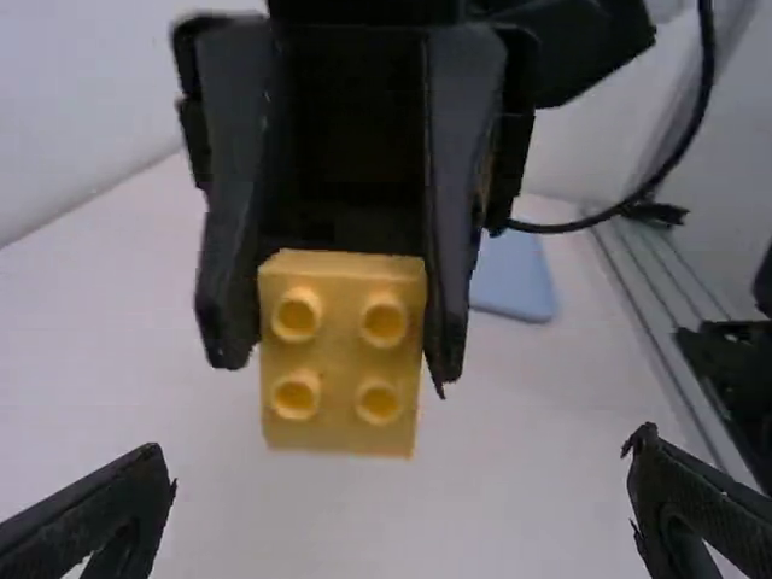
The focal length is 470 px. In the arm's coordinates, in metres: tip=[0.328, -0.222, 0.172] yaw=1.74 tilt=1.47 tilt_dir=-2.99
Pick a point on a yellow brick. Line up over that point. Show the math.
Yellow brick: at (343, 352)
Spot straight below the gripper: (398, 465)
Error right in the picture: about -0.013 m
Error up in the picture: about 0.006 m
Picture right, in the arm's axes = (cos(yaw), sin(yaw)) = (cos(1.74), sin(1.74)) = (-0.168, 0.986)
Picture up, in the arm's axes = (-sin(yaw), cos(yaw)) = (-0.986, -0.168)
Move = error right * picture right + error up * picture up = -0.013 * (-0.168, 0.986) + 0.006 * (-0.986, -0.168) = (-0.004, -0.014) m
New position = tip + move = (0.328, -0.222) + (-0.004, -0.014) = (0.324, -0.236) m
Length of the move = sqrt((-0.004)^2 + (-0.014)^2) = 0.015 m
Lined up already (within 0.02 m)? 0.015 < 0.02, so yes
